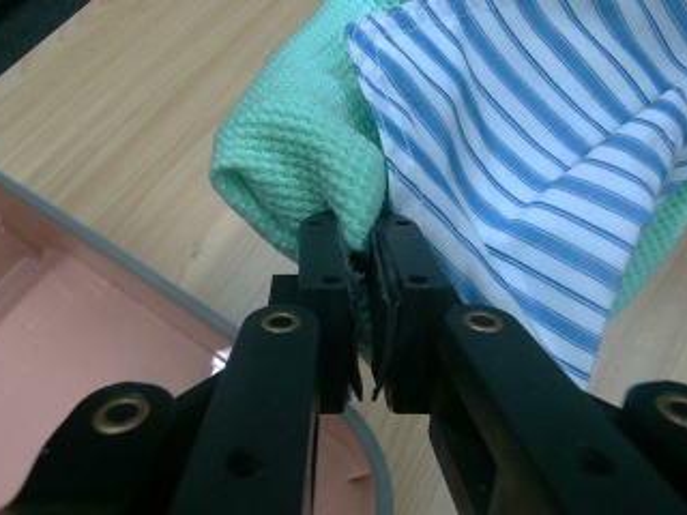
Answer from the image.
- Tell me if the green cloth at column 301, row 162 is beyond 0.06 m from the camera.
- Yes.
- What is the depth value of the spot at column 44, row 138? Measure in m.
- It's 0.324 m away.
- Checking: how far is the spot at column 531, row 26 from my camera right now? Measure in m.
- 0.115 m or so.
- Is the spot at column 142, row 370 more distant from the camera than 0.2 m?
- Yes.
- Estimate, in the real 3D scene, the distance from the spot at column 44, row 138 to the spot at column 91, row 376. Measure in m.
- Around 0.189 m, point to point.
